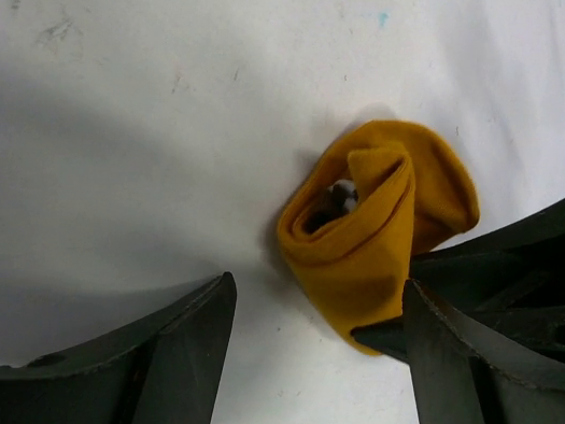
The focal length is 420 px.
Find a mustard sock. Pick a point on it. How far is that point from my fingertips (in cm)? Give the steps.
Where the fingertips would meet: at (316, 287), depth ≈ 14.9 cm
Mustard sock: at (369, 234), depth ≈ 15.0 cm
Forward = object depth − fingertip depth = 15.0 − 14.9 = 0.1 cm
Right of the fingertips ≈ 1.9 cm
Down from the fingertips ≈ -1.9 cm
Distance = √(forward² + right² + down²) = √(0.1² + 1.9² + (-1.9)²) = 2.7 cm
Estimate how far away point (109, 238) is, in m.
0.116
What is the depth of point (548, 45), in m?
0.343
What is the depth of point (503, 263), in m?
0.180
